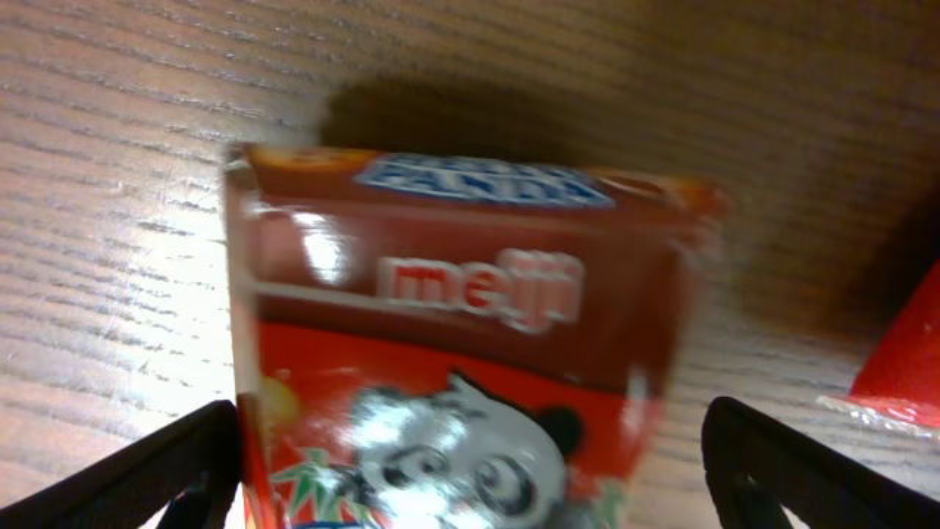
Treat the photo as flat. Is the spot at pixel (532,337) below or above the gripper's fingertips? above
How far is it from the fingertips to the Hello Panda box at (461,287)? 4.5 cm
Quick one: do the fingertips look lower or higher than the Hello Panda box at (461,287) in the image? lower
